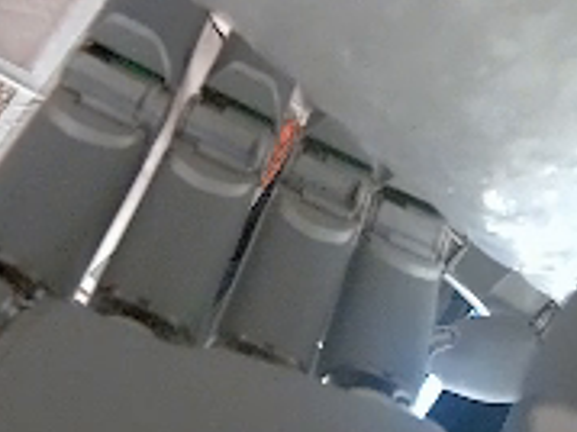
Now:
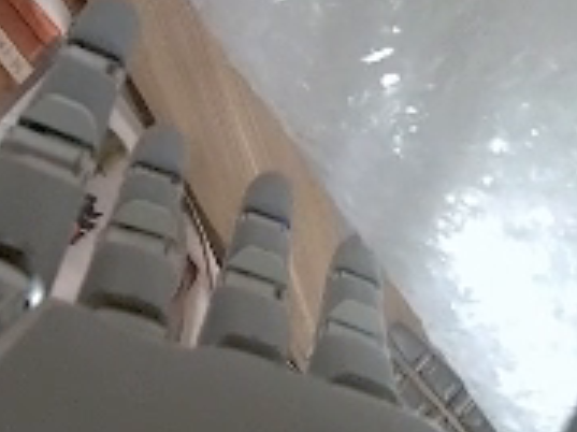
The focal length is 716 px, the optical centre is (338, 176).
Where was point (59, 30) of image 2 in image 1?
out of view
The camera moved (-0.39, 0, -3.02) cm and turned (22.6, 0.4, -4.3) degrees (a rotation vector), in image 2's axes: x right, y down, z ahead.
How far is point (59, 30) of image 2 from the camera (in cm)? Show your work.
Match in image 1: out of view, so can't triangulate
Depth ≈ 57.0 cm
